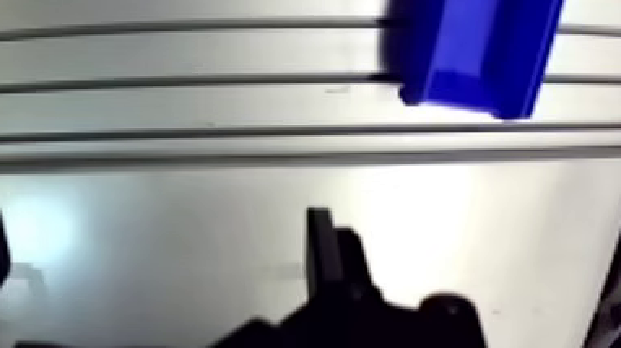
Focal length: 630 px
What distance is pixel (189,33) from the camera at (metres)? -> 0.513
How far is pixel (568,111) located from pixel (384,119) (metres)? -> 0.192
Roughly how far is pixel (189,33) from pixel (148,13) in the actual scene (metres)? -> 0.039
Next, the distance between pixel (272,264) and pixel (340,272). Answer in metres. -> 0.491
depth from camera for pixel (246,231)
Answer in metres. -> 0.595
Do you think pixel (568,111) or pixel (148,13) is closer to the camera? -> pixel (148,13)
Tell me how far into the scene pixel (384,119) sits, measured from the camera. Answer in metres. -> 0.567
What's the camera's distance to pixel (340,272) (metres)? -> 0.134
